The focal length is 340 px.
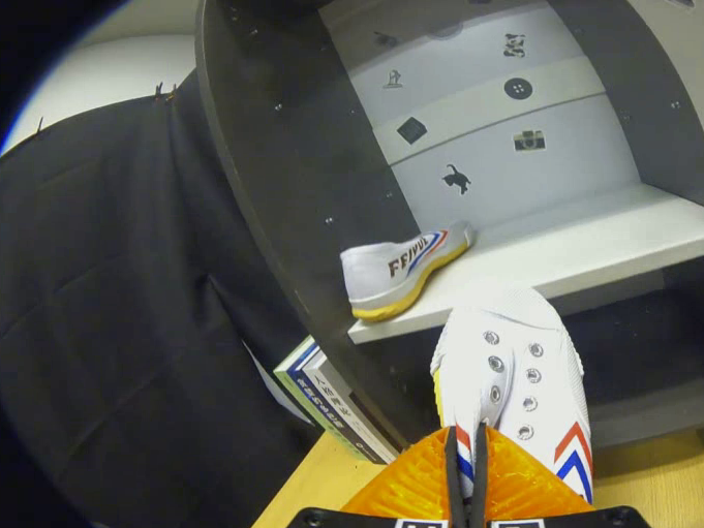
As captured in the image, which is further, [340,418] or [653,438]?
[340,418]

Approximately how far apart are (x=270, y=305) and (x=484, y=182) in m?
0.648

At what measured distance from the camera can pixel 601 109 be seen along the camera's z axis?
0.312 m

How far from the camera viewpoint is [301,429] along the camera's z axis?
2.913 feet

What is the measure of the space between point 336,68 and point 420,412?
0.553 m

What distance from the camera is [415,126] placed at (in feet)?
1.480

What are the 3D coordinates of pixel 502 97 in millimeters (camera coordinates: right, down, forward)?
(177, -265, 375)

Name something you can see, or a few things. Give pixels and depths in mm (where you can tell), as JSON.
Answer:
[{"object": "shoe cabinet", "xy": [300, 167], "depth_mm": 330}, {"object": "held white sneaker", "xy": [516, 375]}, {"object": "stacked books", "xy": [325, 395], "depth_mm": 400}]

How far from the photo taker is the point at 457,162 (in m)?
0.440

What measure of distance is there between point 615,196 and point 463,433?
373 mm

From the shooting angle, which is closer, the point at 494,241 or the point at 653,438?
the point at 653,438

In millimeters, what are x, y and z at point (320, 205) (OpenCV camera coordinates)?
(-34, -67, 337)

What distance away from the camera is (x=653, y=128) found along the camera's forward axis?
0.206m

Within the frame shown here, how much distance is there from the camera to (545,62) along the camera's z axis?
12.82 inches

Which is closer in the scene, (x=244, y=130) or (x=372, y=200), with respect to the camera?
(x=244, y=130)

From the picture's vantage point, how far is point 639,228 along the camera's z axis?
198 millimetres

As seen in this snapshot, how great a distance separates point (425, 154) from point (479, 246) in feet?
0.628

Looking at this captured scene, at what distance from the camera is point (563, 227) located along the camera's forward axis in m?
0.289
